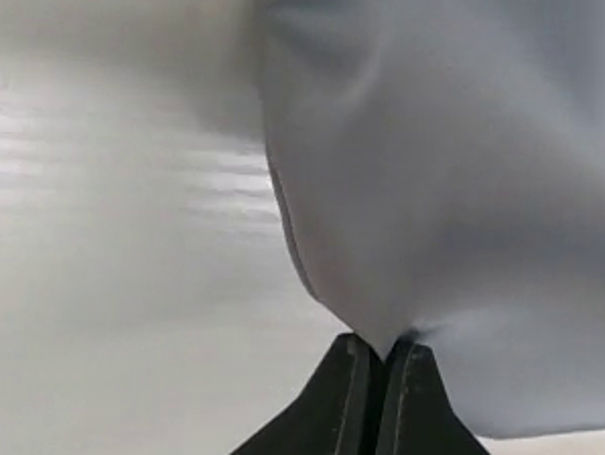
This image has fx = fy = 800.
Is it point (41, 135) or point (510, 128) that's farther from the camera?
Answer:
Point (510, 128)
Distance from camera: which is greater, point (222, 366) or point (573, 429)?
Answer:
Point (573, 429)
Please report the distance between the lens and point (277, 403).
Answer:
9.4 inches
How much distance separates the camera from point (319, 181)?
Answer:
7.9 inches
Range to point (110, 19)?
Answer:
6.5 inches
